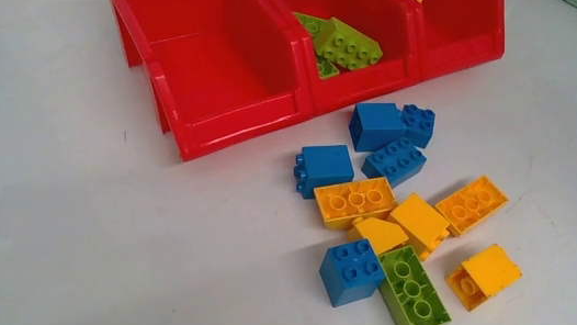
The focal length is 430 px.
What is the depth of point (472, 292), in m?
0.33
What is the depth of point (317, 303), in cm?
31.7
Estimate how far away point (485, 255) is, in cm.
32.6
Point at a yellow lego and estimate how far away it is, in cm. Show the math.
Position in the image: (470, 205)
Opposite edges: (462, 188), (482, 220)
Apparent span = √((482 - 462)² + (220 - 188)²) = 38 px
True span ≈ 3.2 cm
Distance from the camera = focal length · true span / apparent span = 430 · 3.2 / 38 = 36.2 cm
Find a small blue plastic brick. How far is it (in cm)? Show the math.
Position in the image: (350, 269)
Opposite edges: (324, 282), (377, 261)
Apparent span = √((377 - 324)² + (282 - 261)²) = 57 px
True span ≈ 4.2 cm
Distance from the camera = focal length · true span / apparent span = 430 · 4.2 / 57 = 31.7 cm
